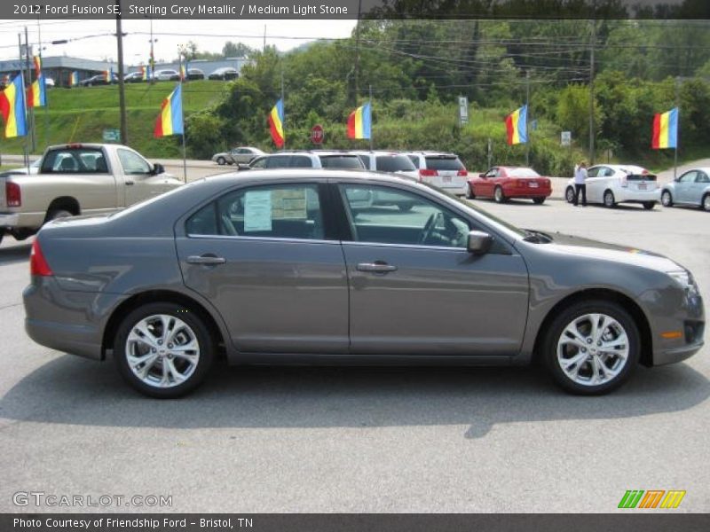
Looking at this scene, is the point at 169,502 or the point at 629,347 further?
the point at 629,347

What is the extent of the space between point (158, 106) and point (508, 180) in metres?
59.5

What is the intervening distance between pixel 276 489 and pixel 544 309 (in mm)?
2367

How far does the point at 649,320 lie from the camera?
5391 mm

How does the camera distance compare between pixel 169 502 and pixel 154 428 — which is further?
pixel 154 428

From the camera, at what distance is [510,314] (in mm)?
5289

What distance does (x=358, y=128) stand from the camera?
3650 cm

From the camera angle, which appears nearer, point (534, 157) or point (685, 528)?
point (685, 528)

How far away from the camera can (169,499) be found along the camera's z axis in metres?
3.80

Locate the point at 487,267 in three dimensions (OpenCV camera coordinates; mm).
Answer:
(917, 9, 5285)

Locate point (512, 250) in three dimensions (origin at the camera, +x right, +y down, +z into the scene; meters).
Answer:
(1.10, -0.11, 5.34)

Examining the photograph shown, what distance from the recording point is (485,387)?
5699mm

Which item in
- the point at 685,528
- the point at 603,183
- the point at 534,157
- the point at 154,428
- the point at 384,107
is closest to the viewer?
the point at 685,528

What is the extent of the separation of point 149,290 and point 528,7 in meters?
69.8

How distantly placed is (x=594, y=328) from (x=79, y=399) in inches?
144

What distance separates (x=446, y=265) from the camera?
528 centimetres

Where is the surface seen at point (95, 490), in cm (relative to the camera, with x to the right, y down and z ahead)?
(-133, 115, 390)

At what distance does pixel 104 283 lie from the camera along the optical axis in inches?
208

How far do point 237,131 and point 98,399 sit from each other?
69315 millimetres

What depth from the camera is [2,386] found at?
5688 millimetres

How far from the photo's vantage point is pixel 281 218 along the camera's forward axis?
5.43 metres

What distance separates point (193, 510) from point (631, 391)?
3393 mm

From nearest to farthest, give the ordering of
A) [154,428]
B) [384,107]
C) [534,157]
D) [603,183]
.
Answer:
[154,428], [603,183], [534,157], [384,107]
